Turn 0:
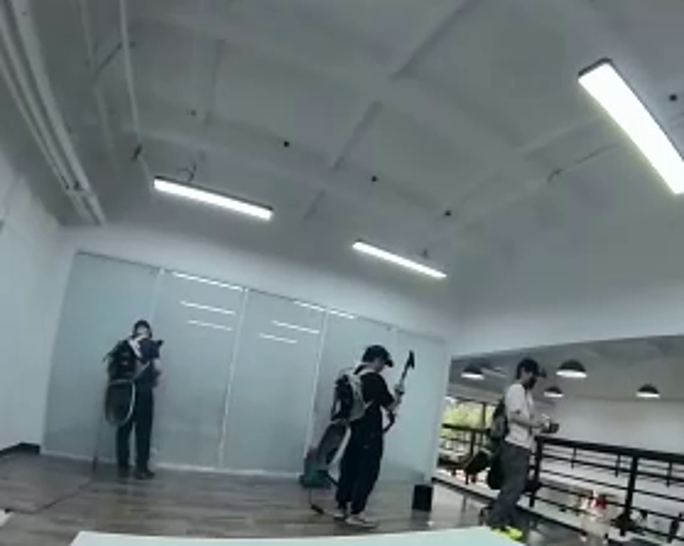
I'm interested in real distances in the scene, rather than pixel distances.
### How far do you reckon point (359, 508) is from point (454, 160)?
About 364 cm apart.

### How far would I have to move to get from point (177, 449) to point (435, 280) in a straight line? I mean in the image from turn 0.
They're about 436 cm apart.

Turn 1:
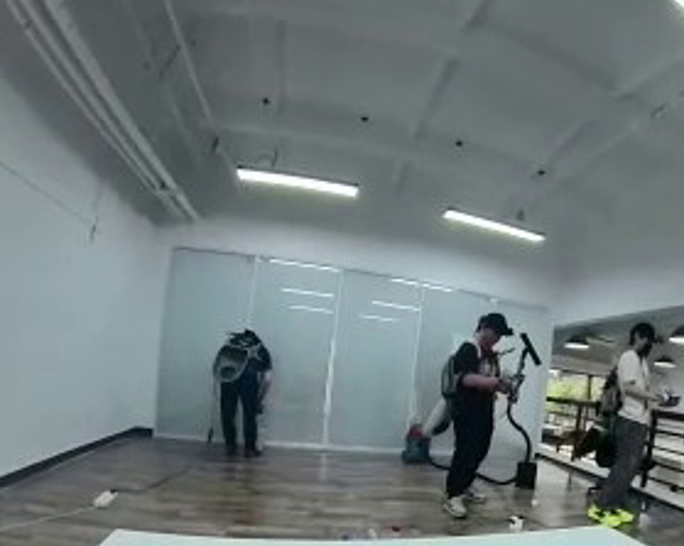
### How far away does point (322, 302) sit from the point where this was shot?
Roughly 487 cm from the viewpoint.

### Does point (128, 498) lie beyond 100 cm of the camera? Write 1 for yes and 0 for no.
1

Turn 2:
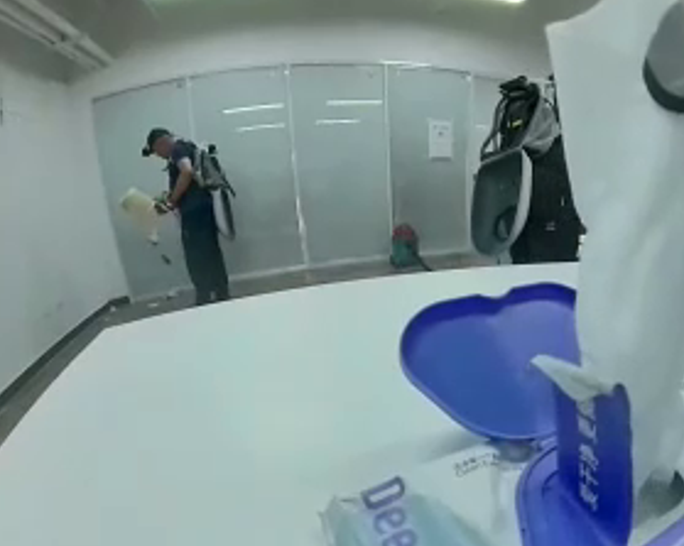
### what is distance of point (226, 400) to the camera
24 cm.

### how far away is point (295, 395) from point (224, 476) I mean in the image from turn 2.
8 cm or so.

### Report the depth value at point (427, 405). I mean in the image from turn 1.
Around 453 cm.

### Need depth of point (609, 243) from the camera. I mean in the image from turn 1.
Approximately 414 cm.

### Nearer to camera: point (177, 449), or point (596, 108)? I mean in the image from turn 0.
I'd say point (596, 108).

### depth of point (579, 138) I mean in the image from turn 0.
It's about 305 cm away.

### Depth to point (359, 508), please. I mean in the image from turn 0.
Estimated at 287 cm.

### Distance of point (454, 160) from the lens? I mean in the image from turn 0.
About 398 cm.

